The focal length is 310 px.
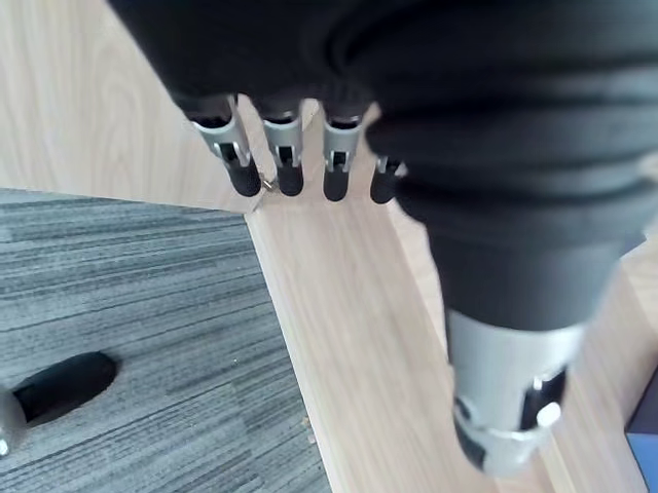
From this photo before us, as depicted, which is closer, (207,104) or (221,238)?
(207,104)

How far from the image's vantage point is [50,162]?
15.24 inches

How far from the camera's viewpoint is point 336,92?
0.064 m

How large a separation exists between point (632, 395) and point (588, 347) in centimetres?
9.2

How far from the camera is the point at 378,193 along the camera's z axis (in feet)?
0.456

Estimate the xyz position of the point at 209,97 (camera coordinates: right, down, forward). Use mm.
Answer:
(-35, -43, 84)

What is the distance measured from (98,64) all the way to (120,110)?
0.191 ft

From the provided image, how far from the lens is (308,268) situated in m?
0.622

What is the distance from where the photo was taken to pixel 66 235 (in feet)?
1.622

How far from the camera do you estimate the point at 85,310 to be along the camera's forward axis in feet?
1.565

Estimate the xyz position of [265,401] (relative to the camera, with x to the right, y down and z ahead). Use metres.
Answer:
(-0.131, 0.269, 0.570)

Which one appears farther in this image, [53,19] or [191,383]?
[191,383]

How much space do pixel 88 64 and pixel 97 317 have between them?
372mm

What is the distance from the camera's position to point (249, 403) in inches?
21.80

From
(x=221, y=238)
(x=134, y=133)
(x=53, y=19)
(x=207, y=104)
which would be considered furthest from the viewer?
(x=221, y=238)

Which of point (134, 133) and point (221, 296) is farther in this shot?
point (221, 296)

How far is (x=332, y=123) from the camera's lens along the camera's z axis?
0.373 feet

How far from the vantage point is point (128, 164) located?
41.4 centimetres

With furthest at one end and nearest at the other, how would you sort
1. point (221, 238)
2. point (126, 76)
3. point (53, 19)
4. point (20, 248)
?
1. point (221, 238)
2. point (20, 248)
3. point (126, 76)
4. point (53, 19)

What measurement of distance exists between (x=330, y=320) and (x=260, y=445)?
0.246 meters

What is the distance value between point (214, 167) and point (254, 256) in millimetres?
238

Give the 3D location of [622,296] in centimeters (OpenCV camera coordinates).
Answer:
(39.5, 5.7, 42.6)

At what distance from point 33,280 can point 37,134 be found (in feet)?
0.787
